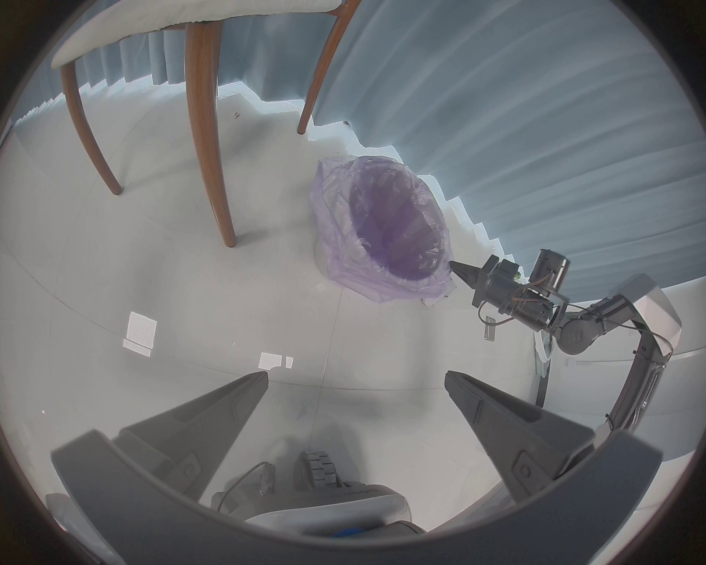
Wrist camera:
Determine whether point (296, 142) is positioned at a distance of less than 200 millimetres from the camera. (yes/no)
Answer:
no
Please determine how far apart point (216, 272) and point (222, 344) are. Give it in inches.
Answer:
around 6.5 inches
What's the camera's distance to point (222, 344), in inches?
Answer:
around 14.6 inches
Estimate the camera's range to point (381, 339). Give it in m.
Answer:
around 0.575 metres
